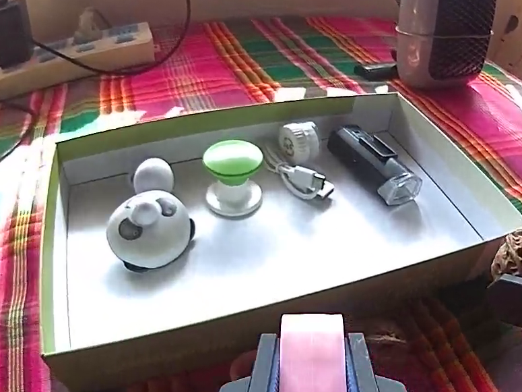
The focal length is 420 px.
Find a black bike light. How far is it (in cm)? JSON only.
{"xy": [374, 171], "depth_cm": 24.9}
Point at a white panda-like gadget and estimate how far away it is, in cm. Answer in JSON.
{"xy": [150, 231], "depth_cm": 19.6}
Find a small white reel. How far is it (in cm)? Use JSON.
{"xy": [298, 139], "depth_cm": 25.0}
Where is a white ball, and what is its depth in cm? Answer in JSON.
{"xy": [153, 174], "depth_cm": 21.7}
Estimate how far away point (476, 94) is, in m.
0.40
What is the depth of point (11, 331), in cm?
16.4
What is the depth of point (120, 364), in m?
0.14
